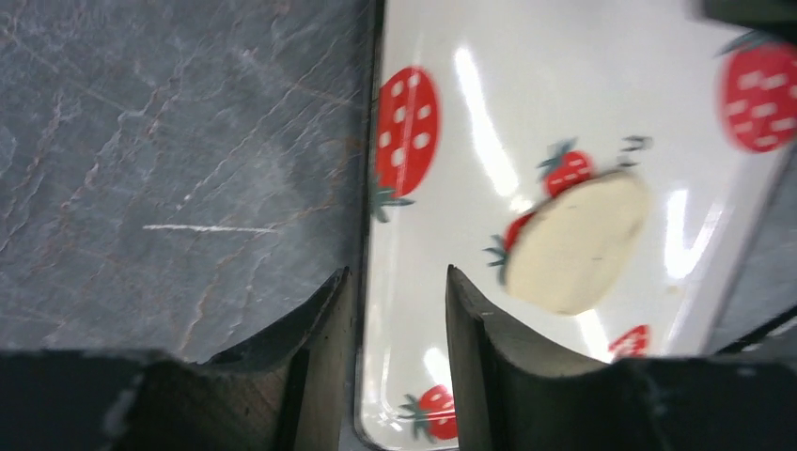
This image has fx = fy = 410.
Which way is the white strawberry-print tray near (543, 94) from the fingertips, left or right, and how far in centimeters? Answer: Right: 7.8 centimeters
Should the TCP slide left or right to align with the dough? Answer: Right
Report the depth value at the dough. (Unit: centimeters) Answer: About 26.2 centimeters
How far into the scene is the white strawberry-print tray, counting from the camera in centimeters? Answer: About 22.0 centimeters
